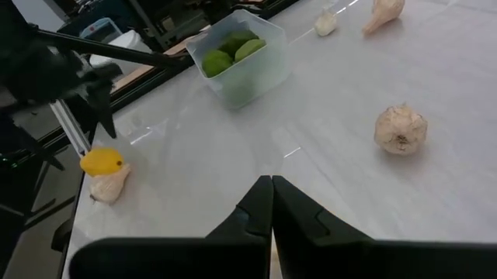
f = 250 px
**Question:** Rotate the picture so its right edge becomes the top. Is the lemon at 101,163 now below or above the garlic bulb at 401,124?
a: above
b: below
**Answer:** b

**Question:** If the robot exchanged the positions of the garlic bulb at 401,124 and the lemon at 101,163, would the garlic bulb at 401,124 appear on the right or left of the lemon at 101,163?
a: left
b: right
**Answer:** a

